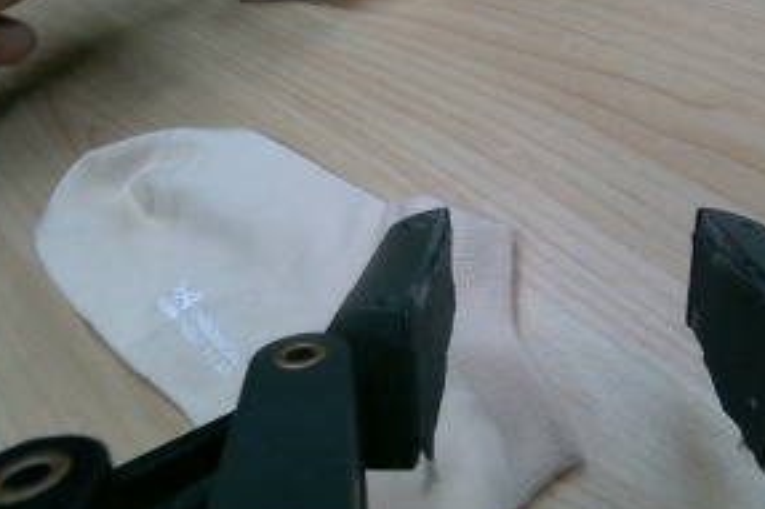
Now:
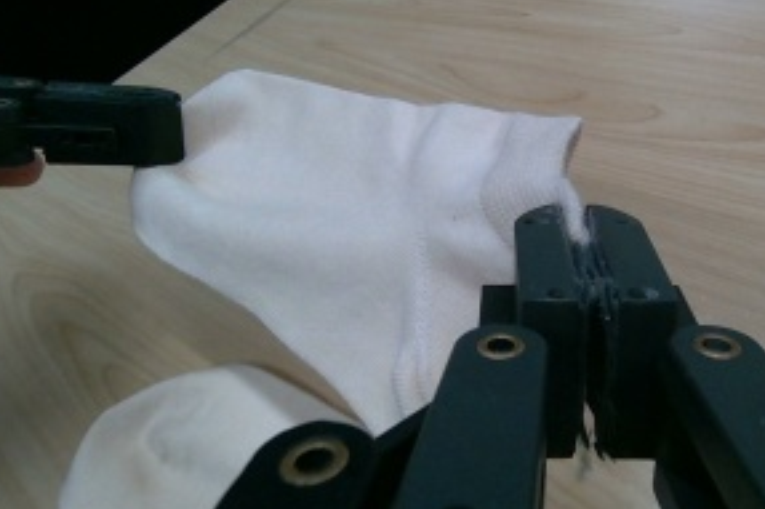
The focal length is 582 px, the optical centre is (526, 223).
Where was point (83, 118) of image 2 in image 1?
moved
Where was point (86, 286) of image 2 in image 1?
[74, 50]
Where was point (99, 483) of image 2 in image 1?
[79, 220]
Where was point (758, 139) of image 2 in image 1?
out of view
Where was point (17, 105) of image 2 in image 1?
moved
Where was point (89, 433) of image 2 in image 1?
[70, 173]
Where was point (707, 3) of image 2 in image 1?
out of view
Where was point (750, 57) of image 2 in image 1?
out of view
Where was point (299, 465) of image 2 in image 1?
on the gripper
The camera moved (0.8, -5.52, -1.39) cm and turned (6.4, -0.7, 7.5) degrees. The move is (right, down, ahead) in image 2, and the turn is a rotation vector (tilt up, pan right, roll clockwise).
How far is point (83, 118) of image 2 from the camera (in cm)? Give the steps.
Match in image 1: it moved, so can't triangulate
Depth by eye ≈ 18.7 cm
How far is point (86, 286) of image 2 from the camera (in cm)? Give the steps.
Match in image 1: (74, 50)
Lens distortion: small
Without the rotation = (74, 50) rotated by (-6.4, 0.7, -7.5) degrees = (81, 177)
Parallax in y = 177 - 286 = -109 px
Pixels from centre = 177 - 223 = -46 px
Depth = (focal length * move down - pixels from centre * move ahead) / parallax = (582 * (-5.52) - (-46) * (-1.39)) / (-109) = (-3212.64 - 63.94) / (-109) = -3276.58 / (-109) = 30.1 cm
